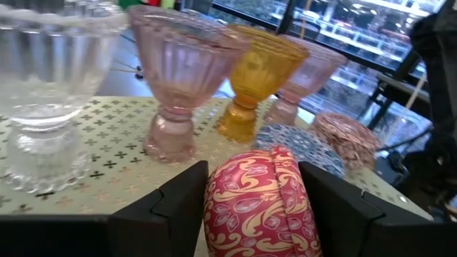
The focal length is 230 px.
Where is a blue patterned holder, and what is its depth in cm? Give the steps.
Pixel: (311, 150)
Edge pixels: (258, 132), (342, 160)
Size in pixels = √((342 - 258)² + (160 - 132)²) = 89 px
Real size ≈ 5.9 cm
Distance from the camera = focal length × real size / size in pixels = 230 × 5.9 / 89 = 15.2 cm
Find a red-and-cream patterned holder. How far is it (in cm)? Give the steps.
Pixel: (259, 216)
Edge pixels: (203, 216), (308, 199)
Size in pixels = √((308 - 203)² + (216 - 199)²) = 106 px
Real size ≈ 3.8 cm
Distance from the camera = focal length × real size / size in pixels = 230 × 3.8 / 106 = 8.2 cm
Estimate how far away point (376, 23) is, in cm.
260.2
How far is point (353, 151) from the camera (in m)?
0.191
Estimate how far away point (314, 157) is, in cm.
14.9
